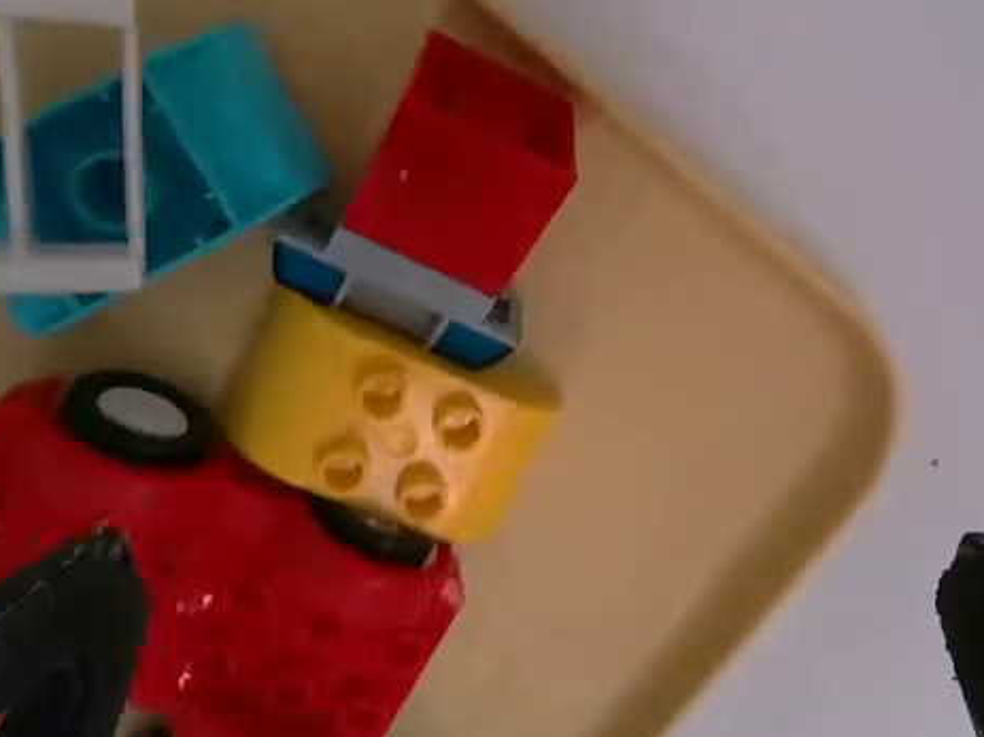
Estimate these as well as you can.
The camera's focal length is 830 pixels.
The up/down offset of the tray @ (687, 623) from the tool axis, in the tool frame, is 10 cm down.
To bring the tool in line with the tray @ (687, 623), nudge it right.
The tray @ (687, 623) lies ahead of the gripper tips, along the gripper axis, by 8 cm.
